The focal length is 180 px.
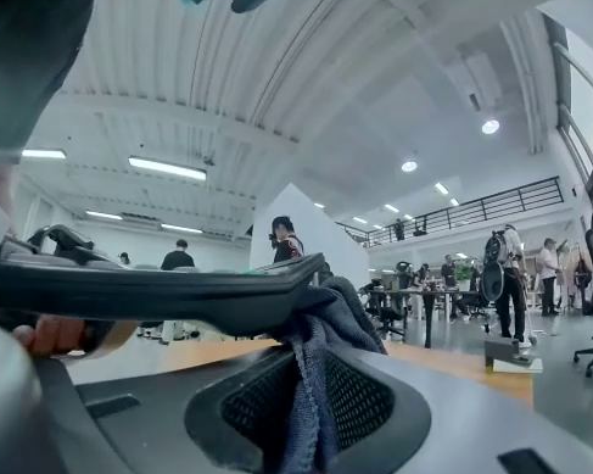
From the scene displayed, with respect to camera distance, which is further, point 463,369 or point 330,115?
point 330,115

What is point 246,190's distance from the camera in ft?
12.42

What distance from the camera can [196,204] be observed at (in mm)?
4353

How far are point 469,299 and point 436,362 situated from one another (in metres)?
4.47

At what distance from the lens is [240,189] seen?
3756 mm

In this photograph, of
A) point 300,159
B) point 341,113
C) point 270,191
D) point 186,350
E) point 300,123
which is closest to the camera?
point 186,350

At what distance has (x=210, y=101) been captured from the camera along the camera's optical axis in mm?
1787

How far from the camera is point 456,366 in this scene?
0.39 m

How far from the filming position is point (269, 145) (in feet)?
7.42

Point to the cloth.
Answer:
(307,401)

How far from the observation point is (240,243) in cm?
595.1

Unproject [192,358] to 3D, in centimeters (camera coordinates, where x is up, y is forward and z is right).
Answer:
(-41.1, 51.7, -37.0)

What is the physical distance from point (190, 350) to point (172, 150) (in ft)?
10.00

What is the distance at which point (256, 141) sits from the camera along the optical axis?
2.19 meters

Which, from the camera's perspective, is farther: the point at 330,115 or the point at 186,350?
the point at 330,115

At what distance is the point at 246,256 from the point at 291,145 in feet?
13.96

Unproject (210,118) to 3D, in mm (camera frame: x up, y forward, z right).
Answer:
(1409, 1931, -1033)

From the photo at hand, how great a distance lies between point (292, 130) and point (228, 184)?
6.206 feet
